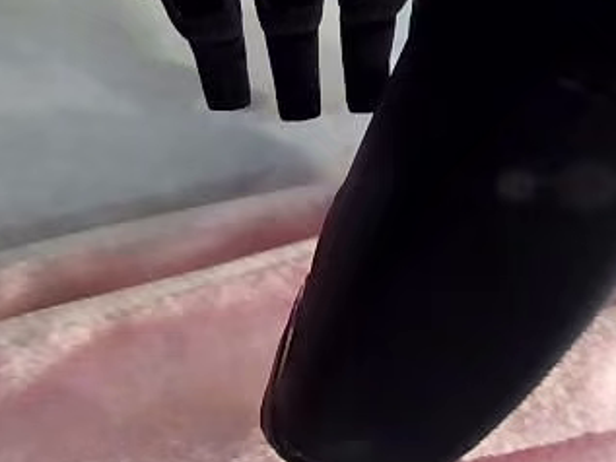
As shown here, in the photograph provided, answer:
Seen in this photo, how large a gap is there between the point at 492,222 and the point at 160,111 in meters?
0.19

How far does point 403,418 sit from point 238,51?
0.10m

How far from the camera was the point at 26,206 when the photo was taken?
0.22 meters

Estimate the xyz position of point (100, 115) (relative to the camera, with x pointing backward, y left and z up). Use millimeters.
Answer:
(-218, 76, 43)

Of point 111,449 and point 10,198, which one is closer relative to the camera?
point 111,449

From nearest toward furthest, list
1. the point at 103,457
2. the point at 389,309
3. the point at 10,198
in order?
the point at 389,309, the point at 103,457, the point at 10,198

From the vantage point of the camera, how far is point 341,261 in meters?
0.06

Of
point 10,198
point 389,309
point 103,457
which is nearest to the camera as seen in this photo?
point 389,309

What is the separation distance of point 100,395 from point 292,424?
0.10m

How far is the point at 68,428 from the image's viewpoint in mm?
154

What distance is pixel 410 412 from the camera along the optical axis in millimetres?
69

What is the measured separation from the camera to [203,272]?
0.17 meters

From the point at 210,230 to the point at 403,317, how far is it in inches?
4.97

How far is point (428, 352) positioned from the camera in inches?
2.48

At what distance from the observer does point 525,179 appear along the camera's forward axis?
0.163 feet

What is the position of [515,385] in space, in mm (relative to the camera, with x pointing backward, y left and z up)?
(-64, -23, -17)

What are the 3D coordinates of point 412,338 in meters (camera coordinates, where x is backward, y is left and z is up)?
(-0.062, -0.011, -0.011)

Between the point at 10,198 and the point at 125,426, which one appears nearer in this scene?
the point at 125,426

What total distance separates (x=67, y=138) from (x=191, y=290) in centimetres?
9.1

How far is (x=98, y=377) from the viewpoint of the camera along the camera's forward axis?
6.25 inches

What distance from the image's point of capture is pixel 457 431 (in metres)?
0.07

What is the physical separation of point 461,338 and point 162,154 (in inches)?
7.06

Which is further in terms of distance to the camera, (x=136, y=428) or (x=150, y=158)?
(x=150, y=158)
